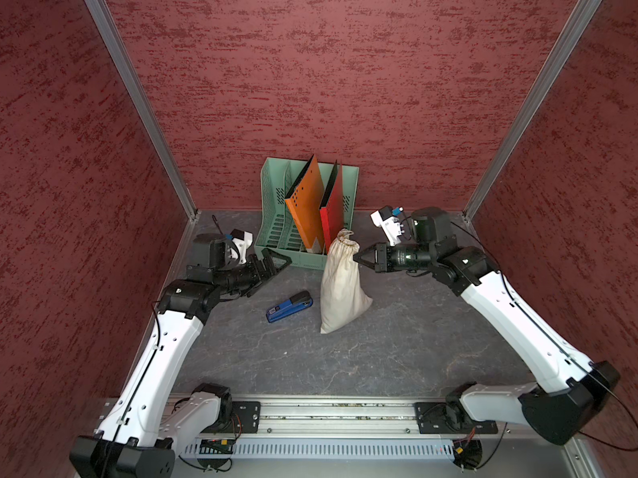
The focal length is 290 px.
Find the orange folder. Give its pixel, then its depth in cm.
(306, 197), 93.3 cm
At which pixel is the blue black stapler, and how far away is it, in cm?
(302, 300), 94.8 cm
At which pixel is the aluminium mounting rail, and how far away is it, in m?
(274, 417), 0.770 m
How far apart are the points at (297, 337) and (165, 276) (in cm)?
56.2
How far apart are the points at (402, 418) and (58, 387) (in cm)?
81.4
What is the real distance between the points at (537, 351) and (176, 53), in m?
1.053
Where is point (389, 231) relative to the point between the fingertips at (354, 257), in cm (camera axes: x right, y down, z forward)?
7.1, -6.1, -5.8
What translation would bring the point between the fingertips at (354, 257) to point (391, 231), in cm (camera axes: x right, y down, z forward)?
7.6, -6.1, -5.5
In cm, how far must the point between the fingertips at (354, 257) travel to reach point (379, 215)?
11.7
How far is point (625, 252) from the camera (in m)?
0.637
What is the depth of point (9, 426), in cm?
53.0
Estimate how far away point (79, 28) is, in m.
0.686
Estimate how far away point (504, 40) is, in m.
0.778
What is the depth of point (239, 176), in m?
1.132
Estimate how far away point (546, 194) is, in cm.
86.2
